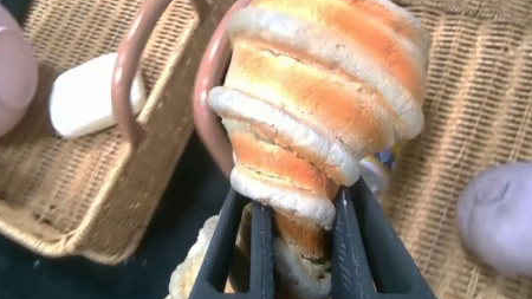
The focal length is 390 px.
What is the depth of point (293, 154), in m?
0.098
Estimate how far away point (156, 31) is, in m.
0.378
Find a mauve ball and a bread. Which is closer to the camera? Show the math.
Mauve ball: at (523, 210), depth ≈ 20.5 cm
Bread: at (315, 103), depth ≈ 9.7 cm
Depths: 9.7 < 20.5
Closer to the camera: bread
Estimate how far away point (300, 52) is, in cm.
9.6
